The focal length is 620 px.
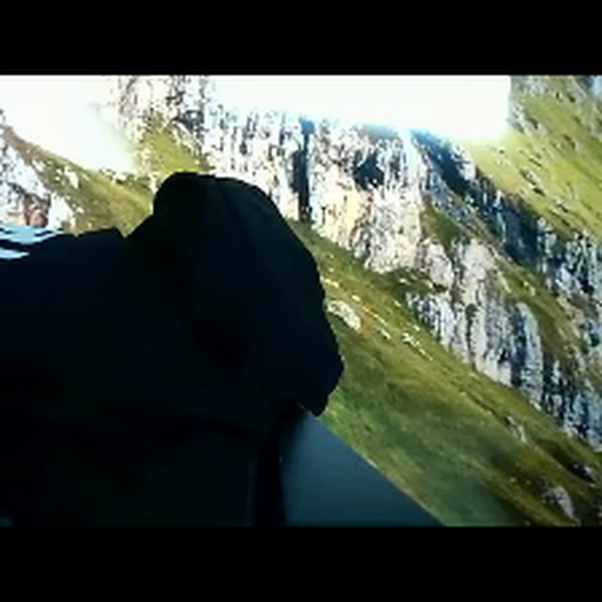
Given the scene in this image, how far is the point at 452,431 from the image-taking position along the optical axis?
42.9cm

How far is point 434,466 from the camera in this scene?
431 millimetres

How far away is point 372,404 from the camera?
42.7 cm

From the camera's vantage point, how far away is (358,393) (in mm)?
427

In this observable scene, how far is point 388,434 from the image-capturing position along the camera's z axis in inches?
16.90

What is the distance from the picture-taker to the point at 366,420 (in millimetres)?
429
